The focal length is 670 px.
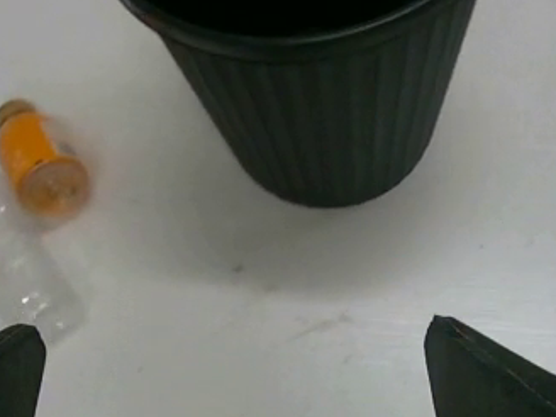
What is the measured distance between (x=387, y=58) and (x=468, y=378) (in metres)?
0.262

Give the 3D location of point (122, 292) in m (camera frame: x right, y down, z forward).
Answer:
(-0.134, 0.073, 0.572)

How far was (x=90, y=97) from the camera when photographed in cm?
65.2

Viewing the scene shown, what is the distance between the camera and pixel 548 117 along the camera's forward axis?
1.908ft

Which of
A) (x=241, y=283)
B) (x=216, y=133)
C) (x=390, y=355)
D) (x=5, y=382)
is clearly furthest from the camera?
(x=216, y=133)

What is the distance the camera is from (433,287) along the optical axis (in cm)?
53.9

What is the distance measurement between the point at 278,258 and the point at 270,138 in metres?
0.151

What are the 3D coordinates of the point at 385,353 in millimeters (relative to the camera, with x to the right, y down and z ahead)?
(84, 114, 524)

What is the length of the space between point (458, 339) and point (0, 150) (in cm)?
53.4

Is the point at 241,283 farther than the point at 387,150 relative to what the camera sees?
Yes

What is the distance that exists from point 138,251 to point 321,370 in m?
0.190

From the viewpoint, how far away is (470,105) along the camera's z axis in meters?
0.595

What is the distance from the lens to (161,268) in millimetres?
575

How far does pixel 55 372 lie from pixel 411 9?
41.5 cm

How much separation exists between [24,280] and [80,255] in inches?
2.18

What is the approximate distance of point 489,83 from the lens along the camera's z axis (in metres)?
0.601

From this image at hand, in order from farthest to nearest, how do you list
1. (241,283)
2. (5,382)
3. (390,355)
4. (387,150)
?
(241,283)
(390,355)
(387,150)
(5,382)

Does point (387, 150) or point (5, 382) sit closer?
point (5, 382)

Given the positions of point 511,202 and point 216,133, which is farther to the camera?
point 216,133

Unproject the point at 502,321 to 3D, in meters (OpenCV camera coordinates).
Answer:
(0.175, 0.088, 0.522)

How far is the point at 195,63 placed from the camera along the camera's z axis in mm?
373

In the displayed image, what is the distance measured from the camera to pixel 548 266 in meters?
0.534

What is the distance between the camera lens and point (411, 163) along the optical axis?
55.1 cm
